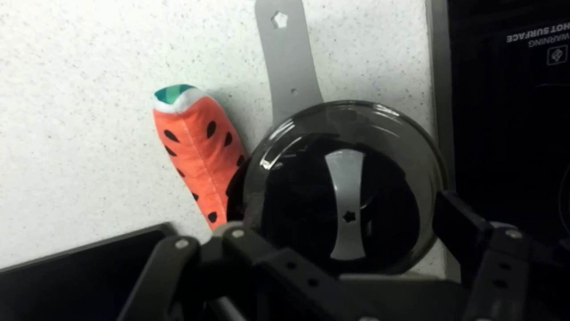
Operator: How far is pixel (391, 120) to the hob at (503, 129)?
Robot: 11.9 cm.
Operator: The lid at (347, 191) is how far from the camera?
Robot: 16.0 cm.
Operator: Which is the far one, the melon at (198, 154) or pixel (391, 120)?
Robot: The melon at (198, 154).
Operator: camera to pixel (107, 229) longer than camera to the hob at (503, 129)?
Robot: Yes.
